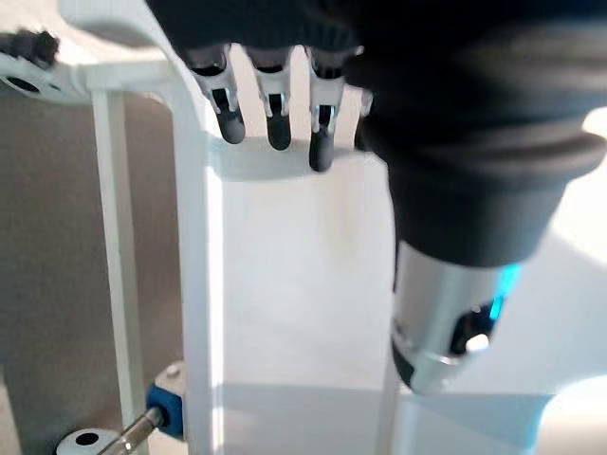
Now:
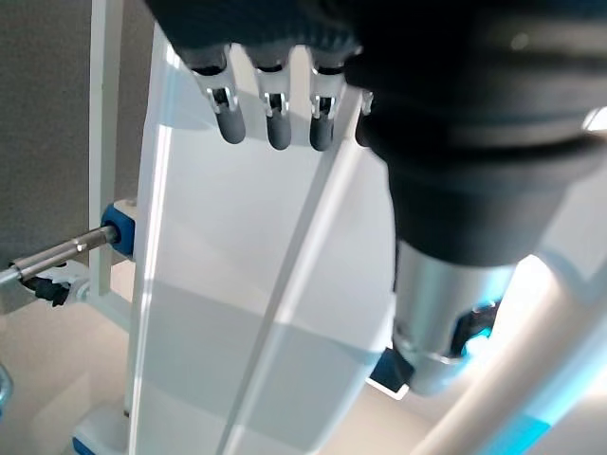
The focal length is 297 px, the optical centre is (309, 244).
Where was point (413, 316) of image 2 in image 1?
on the gripper
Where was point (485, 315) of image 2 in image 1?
on the gripper
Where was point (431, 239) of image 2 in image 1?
on the gripper
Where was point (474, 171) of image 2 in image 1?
on the gripper
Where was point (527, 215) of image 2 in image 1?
on the gripper
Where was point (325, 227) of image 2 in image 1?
hidden
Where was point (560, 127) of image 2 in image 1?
on the gripper
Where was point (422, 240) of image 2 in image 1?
on the gripper
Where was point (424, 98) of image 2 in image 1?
on the gripper
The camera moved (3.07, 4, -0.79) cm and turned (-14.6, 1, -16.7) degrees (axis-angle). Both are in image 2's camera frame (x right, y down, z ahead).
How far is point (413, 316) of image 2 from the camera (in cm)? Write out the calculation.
Match in image 1: it moves with the camera, so can't triangulate
Depth ~ 7.5 cm
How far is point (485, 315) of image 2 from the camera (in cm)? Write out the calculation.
Match in image 1: it moves with the camera, so can't triangulate
Depth ~ 6.8 cm
